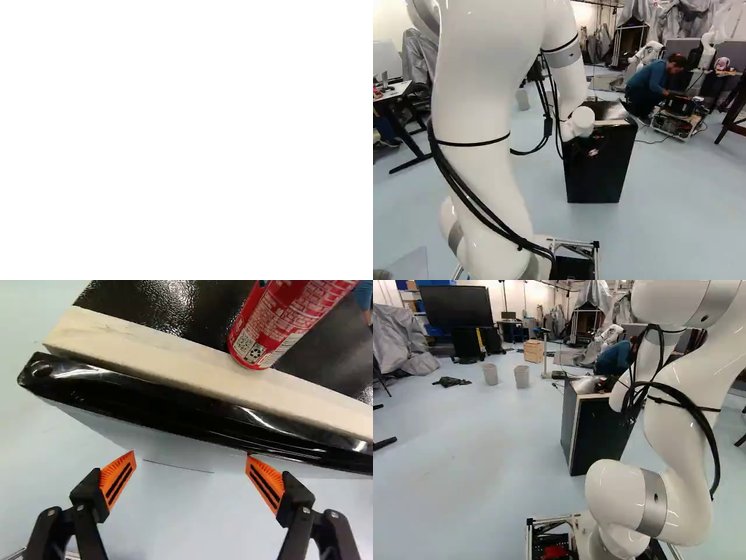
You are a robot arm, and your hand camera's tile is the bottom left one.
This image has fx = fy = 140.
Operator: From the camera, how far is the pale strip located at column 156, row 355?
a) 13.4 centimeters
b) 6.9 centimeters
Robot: a
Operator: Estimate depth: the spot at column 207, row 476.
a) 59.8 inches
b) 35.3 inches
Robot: b
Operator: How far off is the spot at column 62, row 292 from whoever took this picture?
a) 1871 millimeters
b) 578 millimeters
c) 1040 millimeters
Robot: c
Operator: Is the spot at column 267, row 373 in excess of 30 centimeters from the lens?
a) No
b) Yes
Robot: a
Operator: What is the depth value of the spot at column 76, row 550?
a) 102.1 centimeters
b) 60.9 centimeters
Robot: b
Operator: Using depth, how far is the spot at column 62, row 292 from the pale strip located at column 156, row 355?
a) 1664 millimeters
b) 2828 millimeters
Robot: a
